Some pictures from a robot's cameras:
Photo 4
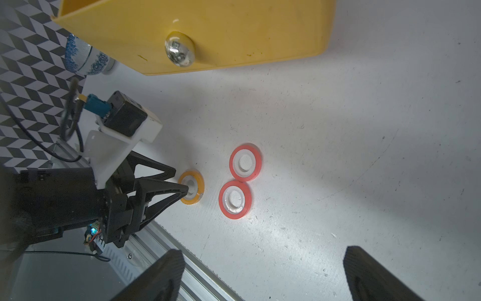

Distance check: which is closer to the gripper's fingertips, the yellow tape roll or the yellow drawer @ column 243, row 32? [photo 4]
The yellow drawer.
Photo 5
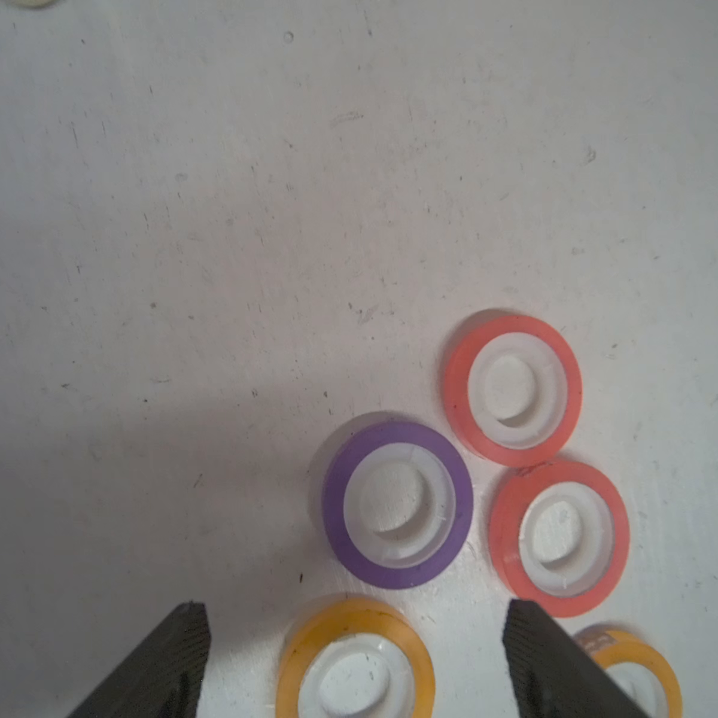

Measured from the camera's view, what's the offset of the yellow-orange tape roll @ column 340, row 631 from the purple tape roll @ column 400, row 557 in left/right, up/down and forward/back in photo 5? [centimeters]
Left by 2.2 cm, then down by 2.0 cm, then back by 0.8 cm.
